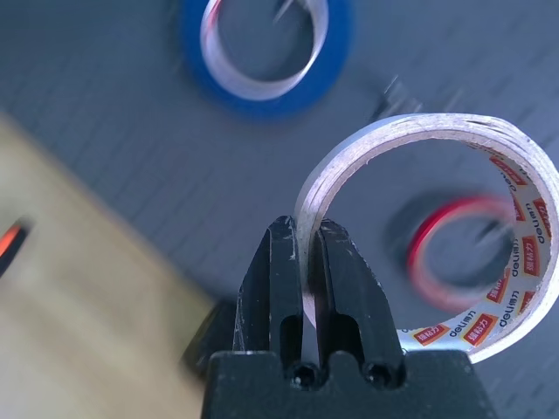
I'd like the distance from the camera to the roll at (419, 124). About 10.0 cm
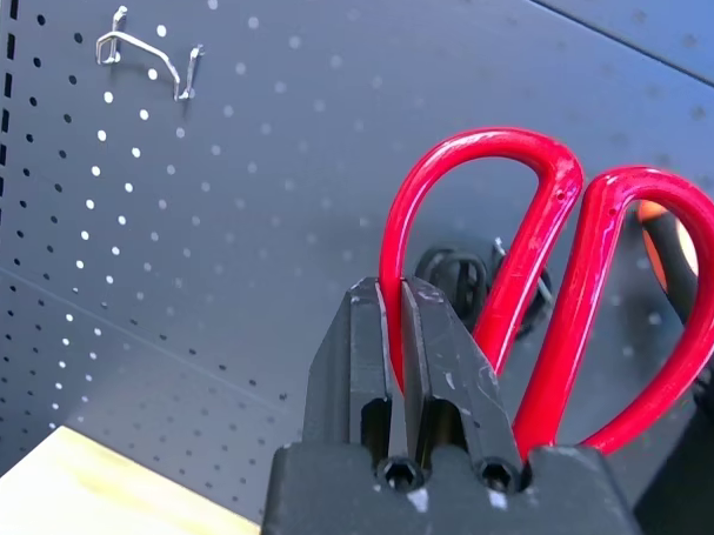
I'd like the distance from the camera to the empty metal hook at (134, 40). About 25.3 cm
